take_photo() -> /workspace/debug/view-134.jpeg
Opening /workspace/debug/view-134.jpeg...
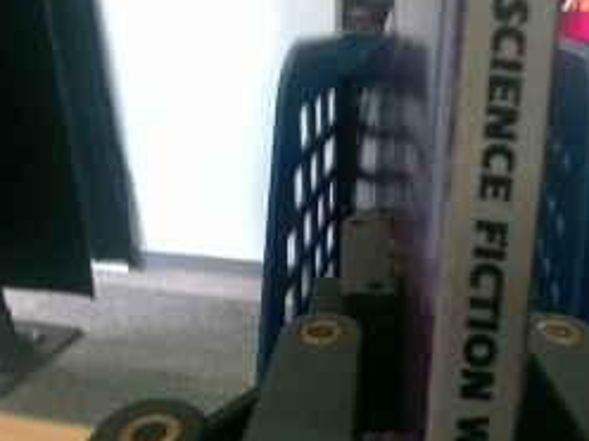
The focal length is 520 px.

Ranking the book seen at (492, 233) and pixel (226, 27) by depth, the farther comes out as pixel (226, 27).
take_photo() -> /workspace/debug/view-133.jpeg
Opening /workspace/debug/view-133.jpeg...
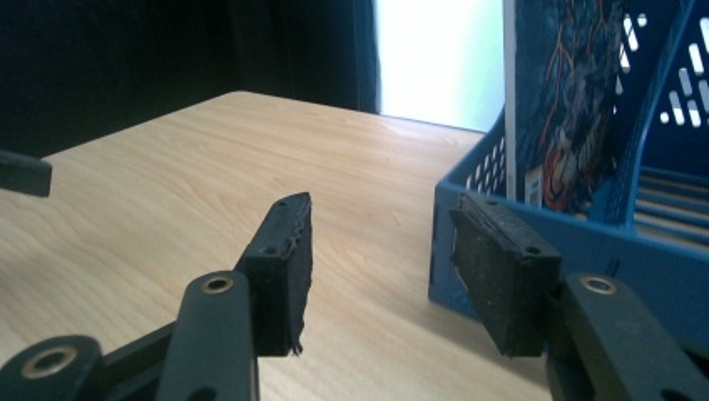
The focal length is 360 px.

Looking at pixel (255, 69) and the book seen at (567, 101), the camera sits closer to the book seen at (567, 101).
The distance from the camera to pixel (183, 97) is 1.33 m.
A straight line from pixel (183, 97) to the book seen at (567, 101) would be 1.37 m long.
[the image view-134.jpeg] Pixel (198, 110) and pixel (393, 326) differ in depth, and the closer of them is pixel (393, 326).
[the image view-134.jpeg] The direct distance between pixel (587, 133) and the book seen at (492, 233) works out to 0.10 m.
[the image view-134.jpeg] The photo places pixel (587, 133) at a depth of 0.12 m.
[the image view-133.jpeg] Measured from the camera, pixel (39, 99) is 0.98 m away.
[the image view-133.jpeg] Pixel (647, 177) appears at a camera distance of 0.34 m.
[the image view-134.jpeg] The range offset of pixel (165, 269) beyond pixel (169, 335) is 0.38 m.
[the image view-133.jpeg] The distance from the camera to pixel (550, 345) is 0.07 m.
